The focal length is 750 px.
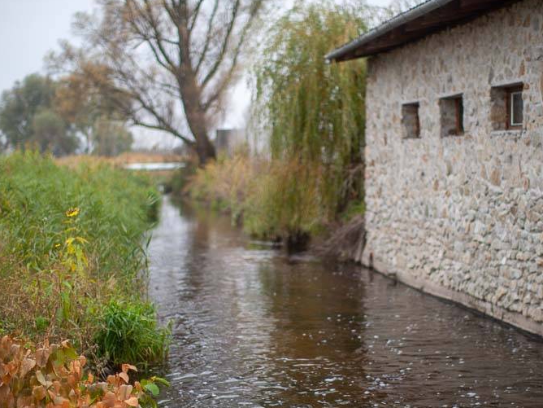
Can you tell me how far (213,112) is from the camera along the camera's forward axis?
3145cm

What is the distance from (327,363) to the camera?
6894 mm

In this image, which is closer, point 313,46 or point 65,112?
point 313,46

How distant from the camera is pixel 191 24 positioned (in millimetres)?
29036

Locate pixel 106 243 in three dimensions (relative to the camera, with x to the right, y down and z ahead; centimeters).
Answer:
(-189, 45, 873)

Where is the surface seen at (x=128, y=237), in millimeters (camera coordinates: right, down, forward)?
(-1913, 448, 10166)

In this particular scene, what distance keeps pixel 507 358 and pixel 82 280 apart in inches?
153

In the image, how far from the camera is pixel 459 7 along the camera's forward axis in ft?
26.4

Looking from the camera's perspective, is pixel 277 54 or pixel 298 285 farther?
pixel 277 54

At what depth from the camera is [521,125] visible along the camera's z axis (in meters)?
8.16

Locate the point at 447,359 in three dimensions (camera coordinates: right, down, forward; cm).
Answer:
(164, 144, 692)

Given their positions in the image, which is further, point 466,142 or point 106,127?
point 106,127

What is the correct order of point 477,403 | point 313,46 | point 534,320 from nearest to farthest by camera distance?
1. point 477,403
2. point 534,320
3. point 313,46

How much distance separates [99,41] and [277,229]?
1786 centimetres

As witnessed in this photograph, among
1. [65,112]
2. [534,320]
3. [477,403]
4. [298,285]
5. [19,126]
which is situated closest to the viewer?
[477,403]

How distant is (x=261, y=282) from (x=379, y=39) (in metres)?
3.98

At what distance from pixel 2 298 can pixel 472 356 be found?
417cm

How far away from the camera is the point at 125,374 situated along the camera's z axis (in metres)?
4.45

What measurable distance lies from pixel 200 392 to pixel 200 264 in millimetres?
7334

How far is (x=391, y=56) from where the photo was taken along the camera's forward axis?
11265mm

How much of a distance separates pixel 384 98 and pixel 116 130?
91.3 feet

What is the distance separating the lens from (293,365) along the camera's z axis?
22.5 ft

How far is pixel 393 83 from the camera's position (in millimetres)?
11195
